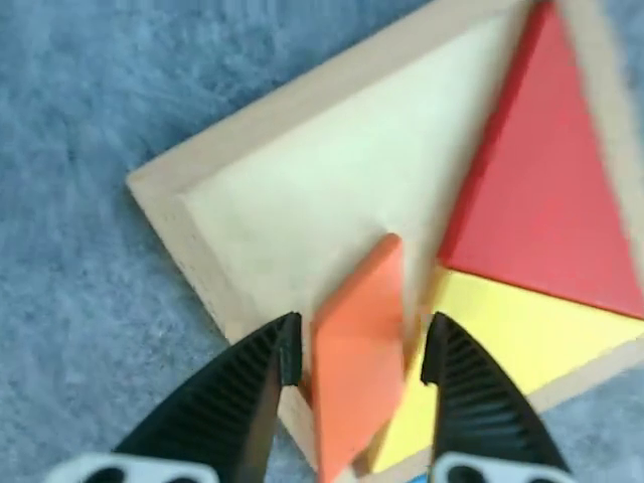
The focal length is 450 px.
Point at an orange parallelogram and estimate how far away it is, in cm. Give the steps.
Position in the image: (352, 404)
Edges: (313, 359), (403, 357)
Apparent span = √((403 - 313)² + (359 - 357)²) = 90 px
True span ≈ 2.7 cm
Distance = focal length × true span / apparent span = 450 × 2.7 / 90 = 13.5 cm
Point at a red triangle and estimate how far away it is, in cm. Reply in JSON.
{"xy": [543, 201], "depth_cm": 12.4}
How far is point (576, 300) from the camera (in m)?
0.13
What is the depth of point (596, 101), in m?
0.13
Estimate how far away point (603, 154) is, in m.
0.12
